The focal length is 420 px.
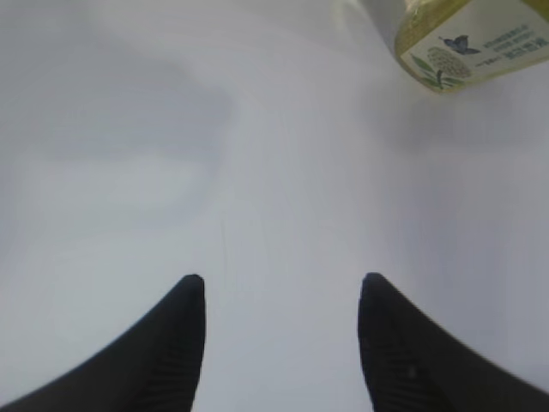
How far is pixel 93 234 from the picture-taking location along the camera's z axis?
0.278 meters

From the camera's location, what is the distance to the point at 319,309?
0.292 metres

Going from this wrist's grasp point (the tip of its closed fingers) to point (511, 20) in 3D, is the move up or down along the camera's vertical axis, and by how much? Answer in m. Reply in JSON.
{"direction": "up", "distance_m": 0.104}

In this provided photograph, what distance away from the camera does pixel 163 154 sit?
279 millimetres

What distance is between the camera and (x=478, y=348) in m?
0.302

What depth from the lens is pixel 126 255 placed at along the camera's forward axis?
28.0 cm

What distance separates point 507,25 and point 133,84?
212 mm

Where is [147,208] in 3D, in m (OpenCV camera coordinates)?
(-0.084, 0.011, 0.280)

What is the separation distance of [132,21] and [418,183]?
0.217 meters

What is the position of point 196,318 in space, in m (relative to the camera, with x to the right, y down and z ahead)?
(-0.020, 0.032, 0.106)

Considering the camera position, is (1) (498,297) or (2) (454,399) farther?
(1) (498,297)

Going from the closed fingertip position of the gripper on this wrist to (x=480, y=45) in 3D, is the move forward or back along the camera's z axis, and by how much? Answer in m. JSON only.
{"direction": "forward", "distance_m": 0.086}

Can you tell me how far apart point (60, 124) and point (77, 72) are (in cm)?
3.5

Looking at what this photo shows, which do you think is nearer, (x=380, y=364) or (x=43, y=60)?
(x=380, y=364)

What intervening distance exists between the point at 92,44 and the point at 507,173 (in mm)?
292

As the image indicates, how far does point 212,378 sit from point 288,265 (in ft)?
0.303

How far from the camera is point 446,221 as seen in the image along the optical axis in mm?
296

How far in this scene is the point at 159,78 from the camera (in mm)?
276

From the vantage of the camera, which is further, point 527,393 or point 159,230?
point 159,230

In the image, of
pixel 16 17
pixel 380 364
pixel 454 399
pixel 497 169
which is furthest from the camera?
pixel 497 169

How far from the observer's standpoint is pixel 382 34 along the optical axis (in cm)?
28.6

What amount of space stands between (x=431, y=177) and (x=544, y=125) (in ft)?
0.288

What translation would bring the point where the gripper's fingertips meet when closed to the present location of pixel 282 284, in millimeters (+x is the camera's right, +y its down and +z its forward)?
(3, 31, 169)

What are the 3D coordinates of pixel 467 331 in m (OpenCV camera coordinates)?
(0.136, 0.098, 0.301)

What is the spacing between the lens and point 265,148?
28.3 cm

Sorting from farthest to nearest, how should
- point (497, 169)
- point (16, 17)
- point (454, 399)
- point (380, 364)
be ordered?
1. point (497, 169)
2. point (16, 17)
3. point (380, 364)
4. point (454, 399)

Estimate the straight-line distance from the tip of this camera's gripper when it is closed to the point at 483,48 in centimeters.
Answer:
16.7
